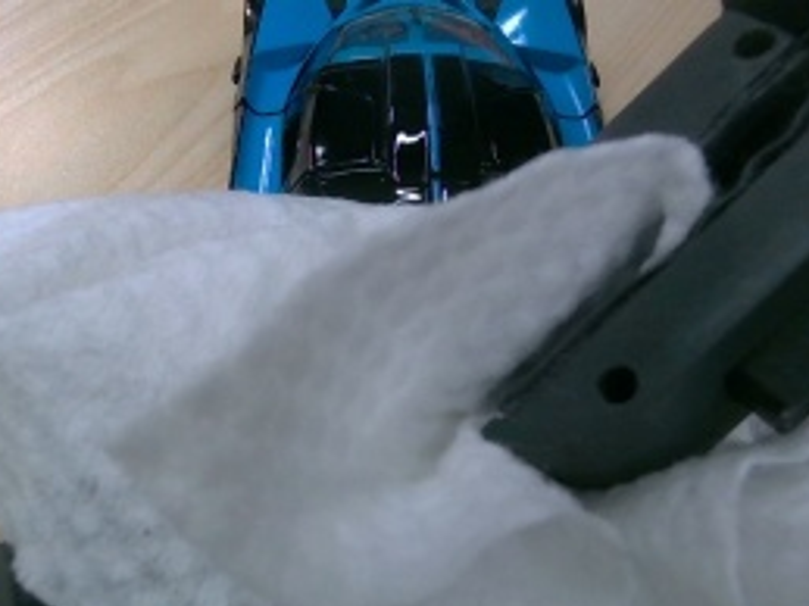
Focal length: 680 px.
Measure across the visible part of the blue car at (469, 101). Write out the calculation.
Physical span ≈ 6.3 cm
Edge pixels: (238, 101), (595, 101)
Span in the image = 595 - 238 = 357 px
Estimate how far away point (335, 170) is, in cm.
9.7
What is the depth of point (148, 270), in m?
0.065
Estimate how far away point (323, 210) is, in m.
0.072
